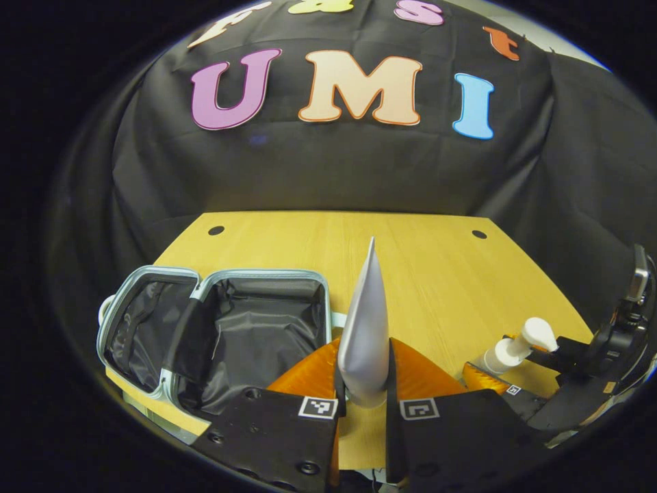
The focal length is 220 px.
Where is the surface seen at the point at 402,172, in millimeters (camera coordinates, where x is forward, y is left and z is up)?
(620, -221, 264)

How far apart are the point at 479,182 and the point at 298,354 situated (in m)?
0.803

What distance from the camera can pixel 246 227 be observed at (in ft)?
2.126

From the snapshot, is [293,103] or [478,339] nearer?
[478,339]

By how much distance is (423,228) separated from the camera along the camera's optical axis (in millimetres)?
623

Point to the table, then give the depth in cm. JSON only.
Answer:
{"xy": [432, 274], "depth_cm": 44.6}

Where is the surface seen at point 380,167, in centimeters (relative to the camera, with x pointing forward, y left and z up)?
(61.1, -15.0, 27.4)

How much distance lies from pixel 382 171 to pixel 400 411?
0.669m

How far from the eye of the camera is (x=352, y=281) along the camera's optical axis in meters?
0.440

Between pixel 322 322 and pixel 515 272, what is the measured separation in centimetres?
51.8

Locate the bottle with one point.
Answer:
(517, 346)

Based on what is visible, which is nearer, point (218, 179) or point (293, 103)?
point (293, 103)

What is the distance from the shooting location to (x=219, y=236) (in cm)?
61.1

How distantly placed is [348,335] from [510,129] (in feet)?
2.889

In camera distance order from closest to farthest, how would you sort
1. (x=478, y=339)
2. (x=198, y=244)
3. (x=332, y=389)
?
(x=332, y=389) < (x=478, y=339) < (x=198, y=244)

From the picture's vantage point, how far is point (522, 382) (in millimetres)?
183

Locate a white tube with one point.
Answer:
(363,322)

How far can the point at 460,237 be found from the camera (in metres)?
0.574

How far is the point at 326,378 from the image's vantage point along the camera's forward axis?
0.281 ft

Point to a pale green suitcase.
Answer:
(159, 389)

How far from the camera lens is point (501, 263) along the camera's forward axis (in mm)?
457
